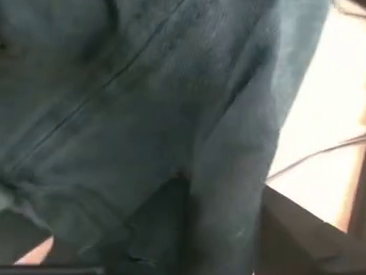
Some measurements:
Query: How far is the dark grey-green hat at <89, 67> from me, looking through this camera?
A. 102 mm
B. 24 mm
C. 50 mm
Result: A
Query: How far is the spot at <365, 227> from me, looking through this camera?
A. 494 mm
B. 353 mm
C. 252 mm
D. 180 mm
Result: C
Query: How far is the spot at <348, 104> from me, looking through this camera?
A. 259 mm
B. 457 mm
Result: A
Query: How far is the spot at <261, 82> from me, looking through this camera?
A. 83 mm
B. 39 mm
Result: A
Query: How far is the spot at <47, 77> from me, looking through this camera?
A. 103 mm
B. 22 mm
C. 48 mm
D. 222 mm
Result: A
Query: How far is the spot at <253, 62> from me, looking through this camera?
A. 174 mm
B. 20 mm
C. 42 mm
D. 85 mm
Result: D
